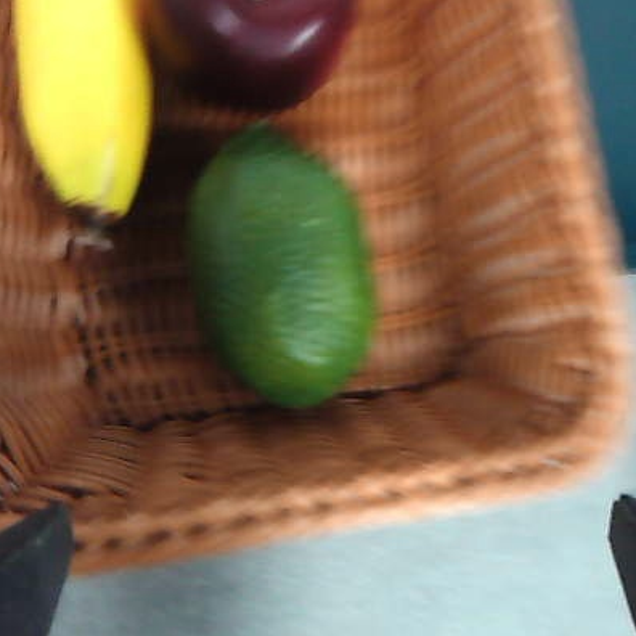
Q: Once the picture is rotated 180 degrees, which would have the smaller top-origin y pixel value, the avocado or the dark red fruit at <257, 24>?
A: the avocado
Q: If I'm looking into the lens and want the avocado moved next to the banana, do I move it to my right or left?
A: right
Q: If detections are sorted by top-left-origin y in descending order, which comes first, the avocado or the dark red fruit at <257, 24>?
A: the avocado
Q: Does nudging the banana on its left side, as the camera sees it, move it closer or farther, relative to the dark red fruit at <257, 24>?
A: closer
